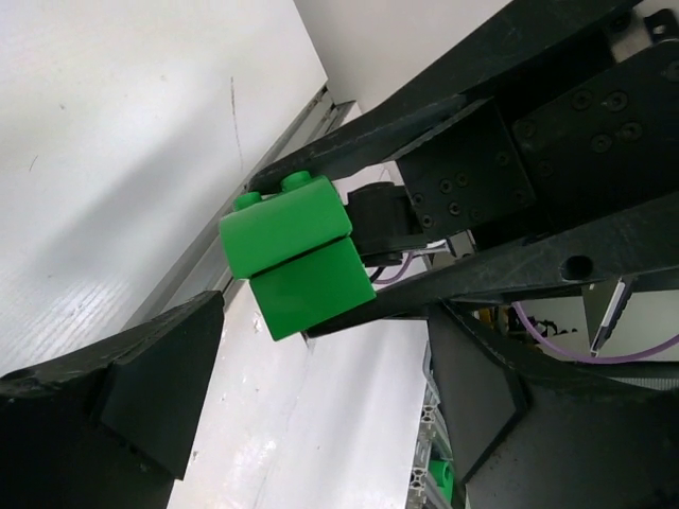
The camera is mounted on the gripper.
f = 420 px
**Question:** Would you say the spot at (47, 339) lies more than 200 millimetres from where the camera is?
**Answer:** yep

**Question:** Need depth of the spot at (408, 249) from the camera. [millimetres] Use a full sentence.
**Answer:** The range from the camera to the spot at (408, 249) is 428 millimetres.

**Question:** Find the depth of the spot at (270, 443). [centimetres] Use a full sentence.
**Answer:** The spot at (270, 443) is at a depth of 41.7 centimetres.

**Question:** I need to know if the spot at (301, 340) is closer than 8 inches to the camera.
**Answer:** nope

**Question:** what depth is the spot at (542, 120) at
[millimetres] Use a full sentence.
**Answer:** The range from the camera to the spot at (542, 120) is 139 millimetres.

